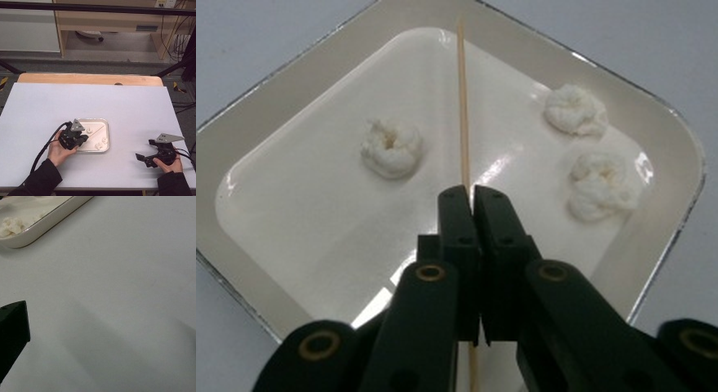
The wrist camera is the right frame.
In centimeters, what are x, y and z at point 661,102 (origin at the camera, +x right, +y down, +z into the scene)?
(7.9, -3.6, 14.3)

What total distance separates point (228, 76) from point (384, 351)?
6.30 inches

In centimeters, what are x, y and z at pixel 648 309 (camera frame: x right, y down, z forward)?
(6.6, 3.9, 12.6)

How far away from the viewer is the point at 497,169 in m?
0.143

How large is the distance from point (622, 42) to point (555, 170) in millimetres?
91

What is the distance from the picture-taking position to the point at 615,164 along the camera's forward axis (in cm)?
13.6

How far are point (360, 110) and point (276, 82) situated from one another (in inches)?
1.33

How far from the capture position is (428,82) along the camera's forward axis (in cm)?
16.0

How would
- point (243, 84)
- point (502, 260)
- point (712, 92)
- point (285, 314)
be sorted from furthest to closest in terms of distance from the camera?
1. point (712, 92)
2. point (243, 84)
3. point (285, 314)
4. point (502, 260)

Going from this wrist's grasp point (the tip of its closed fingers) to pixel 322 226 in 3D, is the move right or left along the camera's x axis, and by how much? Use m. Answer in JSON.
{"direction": "left", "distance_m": 0.051}

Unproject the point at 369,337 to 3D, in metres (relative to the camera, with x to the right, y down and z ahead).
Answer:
(-0.016, 0.025, 0.062)

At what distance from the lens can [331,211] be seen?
0.425 feet

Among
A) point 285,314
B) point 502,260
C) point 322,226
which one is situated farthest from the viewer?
point 322,226

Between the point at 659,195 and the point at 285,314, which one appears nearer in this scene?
the point at 285,314

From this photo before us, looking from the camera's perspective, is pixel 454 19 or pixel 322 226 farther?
pixel 454 19

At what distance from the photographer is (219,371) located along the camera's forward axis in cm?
10.5

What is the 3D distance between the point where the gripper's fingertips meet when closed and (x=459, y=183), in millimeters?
28

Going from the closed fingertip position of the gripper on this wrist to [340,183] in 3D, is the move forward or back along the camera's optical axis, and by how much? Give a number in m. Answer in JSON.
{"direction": "forward", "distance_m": 0.021}

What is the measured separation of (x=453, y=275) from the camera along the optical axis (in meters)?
0.070

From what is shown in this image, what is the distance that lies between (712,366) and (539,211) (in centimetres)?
8.5

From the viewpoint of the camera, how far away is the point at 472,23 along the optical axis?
0.166m

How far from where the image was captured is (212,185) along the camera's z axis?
0.411 ft

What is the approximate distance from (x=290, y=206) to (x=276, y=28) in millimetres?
101

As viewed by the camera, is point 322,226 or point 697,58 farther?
point 697,58

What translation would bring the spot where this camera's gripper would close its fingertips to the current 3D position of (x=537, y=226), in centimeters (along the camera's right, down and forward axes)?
(2.8, 0.4, 2.0)

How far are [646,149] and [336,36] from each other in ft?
0.450

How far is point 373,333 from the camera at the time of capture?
0.064 meters
